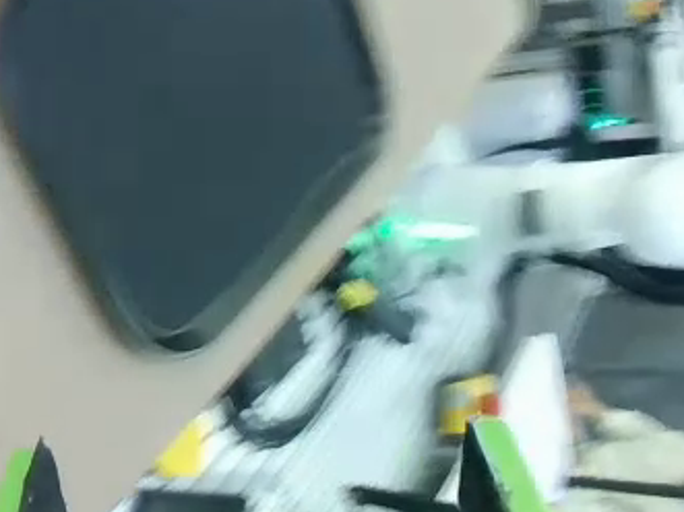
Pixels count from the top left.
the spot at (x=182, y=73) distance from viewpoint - 47 centimeters.
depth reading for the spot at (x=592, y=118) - 248 centimeters.
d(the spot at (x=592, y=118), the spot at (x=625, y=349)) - 180 centimeters.
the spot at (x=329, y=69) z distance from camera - 60 centimeters.
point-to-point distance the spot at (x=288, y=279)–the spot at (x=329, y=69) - 18 centimeters.
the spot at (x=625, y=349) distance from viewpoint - 384 centimeters.
